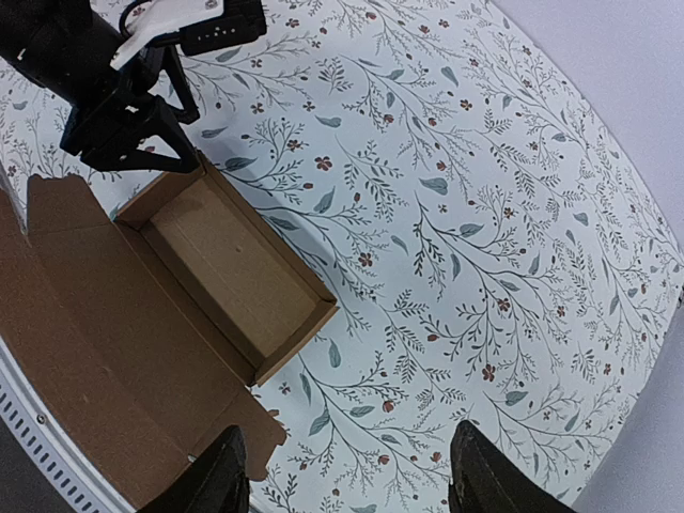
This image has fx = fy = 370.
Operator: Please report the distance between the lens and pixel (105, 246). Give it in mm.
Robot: 220 millimetres from the camera.
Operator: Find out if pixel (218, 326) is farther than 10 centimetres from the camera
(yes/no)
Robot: yes
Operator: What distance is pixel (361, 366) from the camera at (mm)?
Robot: I'd say 331 millimetres.
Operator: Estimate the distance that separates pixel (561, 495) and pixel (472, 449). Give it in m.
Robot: About 0.454 metres, straight-line.
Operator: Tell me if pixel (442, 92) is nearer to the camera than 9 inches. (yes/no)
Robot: no
